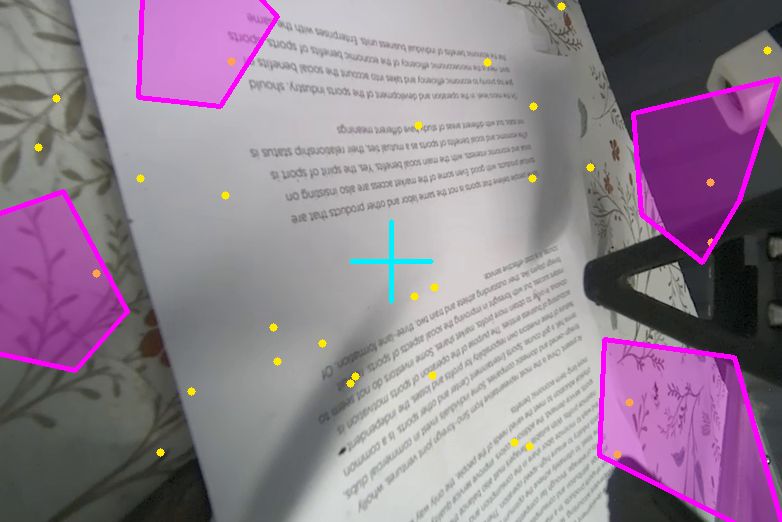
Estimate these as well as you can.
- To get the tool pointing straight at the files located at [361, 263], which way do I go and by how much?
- 14 millimetres to the left and 23 millimetres up
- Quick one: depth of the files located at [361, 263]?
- 135 millimetres
